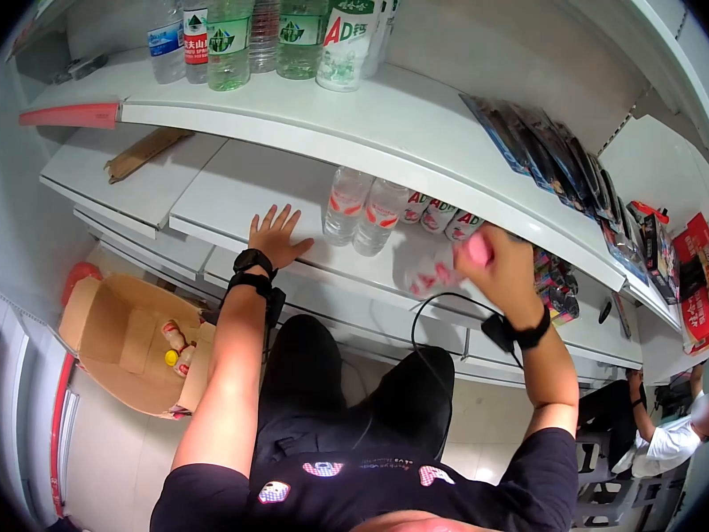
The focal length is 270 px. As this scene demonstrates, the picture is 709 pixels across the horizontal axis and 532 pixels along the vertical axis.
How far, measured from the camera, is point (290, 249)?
50.5cm

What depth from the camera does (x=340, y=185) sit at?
0.448 m

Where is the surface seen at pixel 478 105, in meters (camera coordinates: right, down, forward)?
(0.223, -0.288, 0.389)

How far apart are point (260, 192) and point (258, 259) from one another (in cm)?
24.1

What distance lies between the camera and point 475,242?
1.031 ft

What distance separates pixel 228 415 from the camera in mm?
244

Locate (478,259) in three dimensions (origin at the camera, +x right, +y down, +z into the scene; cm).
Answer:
(15.4, -0.8, 31.1)

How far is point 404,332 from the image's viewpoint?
2.677ft

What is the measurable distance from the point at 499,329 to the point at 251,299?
363mm

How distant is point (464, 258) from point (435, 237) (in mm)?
335

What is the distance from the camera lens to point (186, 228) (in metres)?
0.520

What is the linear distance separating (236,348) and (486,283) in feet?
1.049

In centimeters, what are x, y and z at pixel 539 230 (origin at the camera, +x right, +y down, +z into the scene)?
(22.9, -4.3, 27.7)

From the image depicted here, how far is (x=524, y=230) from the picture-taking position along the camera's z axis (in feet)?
0.918

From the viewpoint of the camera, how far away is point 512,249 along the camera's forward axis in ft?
0.935

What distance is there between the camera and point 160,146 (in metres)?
0.556
